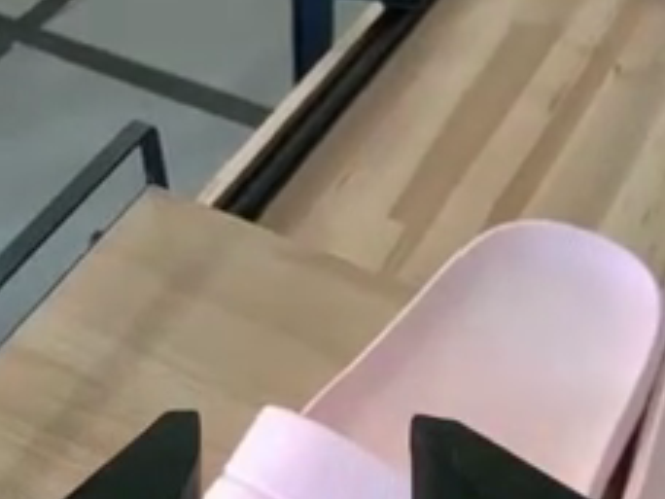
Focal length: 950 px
whats closer to the camera the pink slides at (576, 450) or point (500, 173)
pink slides at (576, 450)

how much further is point (77, 77) than point (546, 331) from the cam
I need it in cm. Digits only.
182.4

How far into the scene is point (281, 430), counting from the camera in cm? Digits only.
26.9

Identify the one closer to the camera: point (7, 153) or point (374, 267).
point (374, 267)

What's the as-the-crow-flies distance from point (170, 269) to the pink slides at (576, 450) in cm? Digits only.
17.1

What's the distance to point (170, 269) from the camera position in cm? Digits only.
37.7

